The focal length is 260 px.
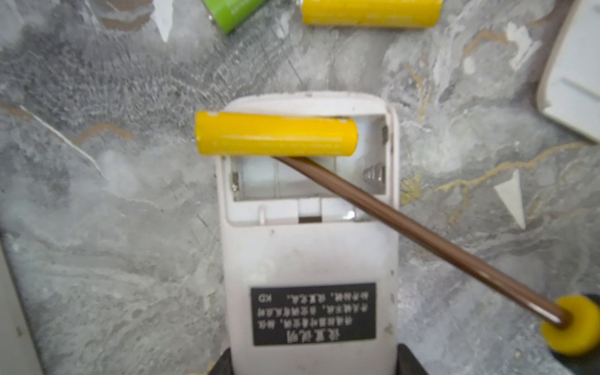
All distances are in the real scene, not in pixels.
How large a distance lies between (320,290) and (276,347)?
0.069ft

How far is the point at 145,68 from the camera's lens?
0.301 feet

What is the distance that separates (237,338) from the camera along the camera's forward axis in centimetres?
7.6

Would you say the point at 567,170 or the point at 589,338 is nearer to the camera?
the point at 589,338

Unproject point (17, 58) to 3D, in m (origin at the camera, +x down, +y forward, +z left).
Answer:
(-0.038, 0.092, 0.089)

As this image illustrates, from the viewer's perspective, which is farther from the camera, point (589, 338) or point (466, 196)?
point (466, 196)

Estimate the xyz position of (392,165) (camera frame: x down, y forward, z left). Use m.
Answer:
(-0.006, 0.077, -0.028)

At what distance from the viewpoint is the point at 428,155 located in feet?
0.30

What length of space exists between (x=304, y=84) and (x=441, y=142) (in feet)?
0.17

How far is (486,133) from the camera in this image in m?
0.09

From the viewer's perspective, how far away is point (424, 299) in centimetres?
9.2

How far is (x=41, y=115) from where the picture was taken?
93 millimetres

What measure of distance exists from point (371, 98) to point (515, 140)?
0.187ft

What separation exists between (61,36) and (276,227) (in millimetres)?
90

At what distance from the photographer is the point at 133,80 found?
0.301ft

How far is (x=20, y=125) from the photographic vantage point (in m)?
0.09

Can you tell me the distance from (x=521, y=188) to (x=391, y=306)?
0.06 m

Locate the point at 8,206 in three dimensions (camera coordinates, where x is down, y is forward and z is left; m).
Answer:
(0.006, 0.094, 0.098)

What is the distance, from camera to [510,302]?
0.09 m

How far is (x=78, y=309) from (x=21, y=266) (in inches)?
0.91
